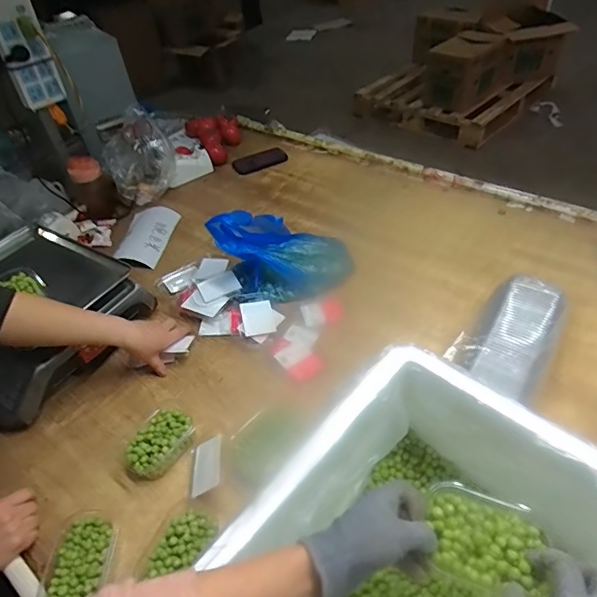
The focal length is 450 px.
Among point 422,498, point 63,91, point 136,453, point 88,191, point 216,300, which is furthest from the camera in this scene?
point 88,191

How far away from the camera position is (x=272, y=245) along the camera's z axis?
92.6 centimetres

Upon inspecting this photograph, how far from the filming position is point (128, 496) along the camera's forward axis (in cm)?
67.7

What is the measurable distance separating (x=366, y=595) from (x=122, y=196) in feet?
3.384

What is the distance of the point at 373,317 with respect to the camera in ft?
2.935

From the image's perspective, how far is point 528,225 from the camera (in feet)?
3.416

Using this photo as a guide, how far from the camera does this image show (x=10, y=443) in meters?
0.763

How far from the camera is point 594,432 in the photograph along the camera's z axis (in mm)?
668

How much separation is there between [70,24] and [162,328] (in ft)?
3.160

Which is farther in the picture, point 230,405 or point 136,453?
point 230,405

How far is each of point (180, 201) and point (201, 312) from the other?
1.544ft

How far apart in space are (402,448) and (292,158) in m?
0.995

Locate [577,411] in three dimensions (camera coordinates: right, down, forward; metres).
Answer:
(0.429, 0.174, 0.693)

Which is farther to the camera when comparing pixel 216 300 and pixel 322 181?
pixel 322 181

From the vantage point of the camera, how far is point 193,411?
2.535ft

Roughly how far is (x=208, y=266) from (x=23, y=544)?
23.27 inches

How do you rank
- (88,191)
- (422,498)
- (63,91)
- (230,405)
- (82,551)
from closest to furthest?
(422,498), (82,551), (230,405), (63,91), (88,191)

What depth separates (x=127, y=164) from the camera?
1205 millimetres

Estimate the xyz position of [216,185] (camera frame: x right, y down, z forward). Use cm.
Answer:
(-23.2, -32.2, 128.2)

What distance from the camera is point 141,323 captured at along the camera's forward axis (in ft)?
2.628

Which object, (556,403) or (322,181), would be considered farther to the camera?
(322,181)

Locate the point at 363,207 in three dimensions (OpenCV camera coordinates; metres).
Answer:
(0.168, -0.236, 1.166)

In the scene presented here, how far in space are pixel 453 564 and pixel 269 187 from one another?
1.042 metres
